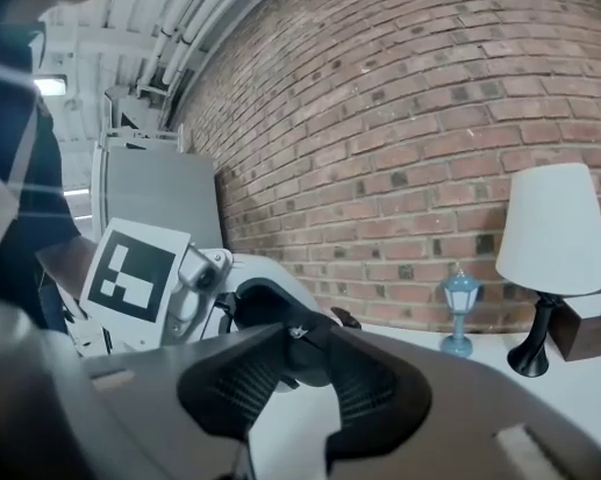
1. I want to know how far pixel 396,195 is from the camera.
39.6 centimeters
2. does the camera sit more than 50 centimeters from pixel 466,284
No
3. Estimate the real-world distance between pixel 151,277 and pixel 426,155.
51.4 centimeters
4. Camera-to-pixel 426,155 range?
33.3 centimeters
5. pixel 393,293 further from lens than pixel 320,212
No
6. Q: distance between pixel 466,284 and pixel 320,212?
42.8 centimeters
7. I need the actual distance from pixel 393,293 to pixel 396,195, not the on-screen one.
26.2 centimeters
